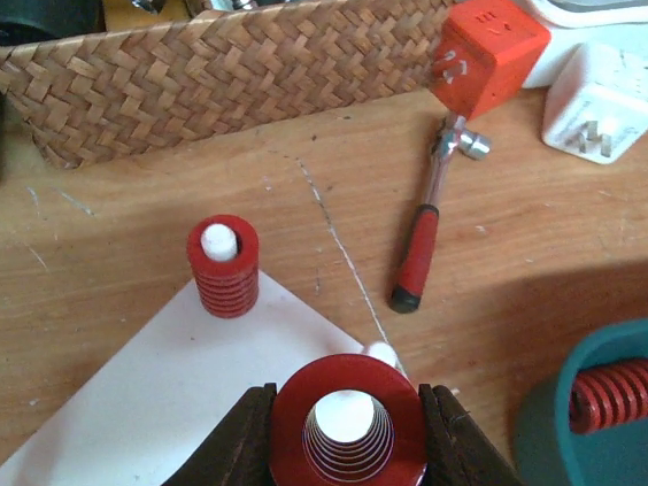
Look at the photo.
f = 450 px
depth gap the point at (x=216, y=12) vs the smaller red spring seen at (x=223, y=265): 0.038 m.
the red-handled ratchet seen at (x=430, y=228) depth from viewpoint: 0.261 m.
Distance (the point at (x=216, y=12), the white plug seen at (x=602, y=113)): 0.250 m.
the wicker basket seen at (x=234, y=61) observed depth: 0.249 m.
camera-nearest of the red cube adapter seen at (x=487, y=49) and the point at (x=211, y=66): The point at (x=211, y=66).
